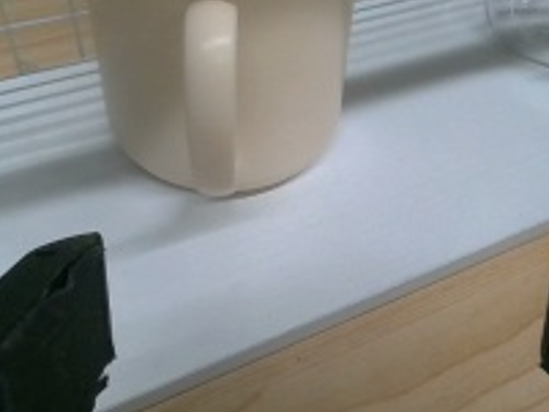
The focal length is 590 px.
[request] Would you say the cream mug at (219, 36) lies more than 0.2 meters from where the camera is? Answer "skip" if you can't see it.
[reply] no
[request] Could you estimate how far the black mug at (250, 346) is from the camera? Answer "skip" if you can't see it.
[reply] skip
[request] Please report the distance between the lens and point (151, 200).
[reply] 0.202 meters
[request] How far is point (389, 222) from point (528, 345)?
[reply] 0.060 meters
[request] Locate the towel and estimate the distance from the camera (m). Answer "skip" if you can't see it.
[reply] skip
